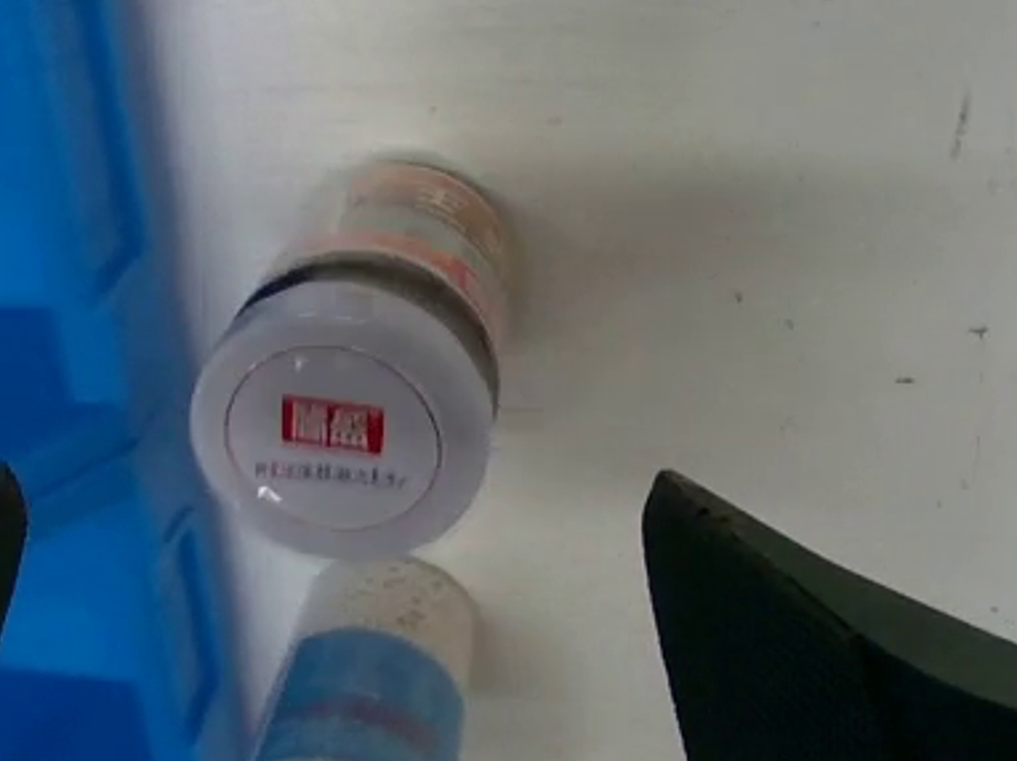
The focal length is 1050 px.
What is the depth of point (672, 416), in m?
0.302
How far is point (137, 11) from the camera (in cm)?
27.5
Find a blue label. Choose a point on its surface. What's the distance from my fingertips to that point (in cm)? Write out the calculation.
Where the fingertips would meet: at (329, 494), depth: about 14.9 cm
Blue label: at (368, 701), depth: about 28.7 cm
Forward = object depth - fingertip depth = 28.7 - 14.9 = 13.8 cm
Right of the fingertips: about 0.5 cm
Down from the fingertips: about 7.3 cm
Straight-line distance = sqrt(forward^2 + right^2 + down^2) = sqrt(13.8^2 + 0.5^2 + 7.3^2) = 15.6 cm
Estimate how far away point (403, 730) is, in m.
0.283
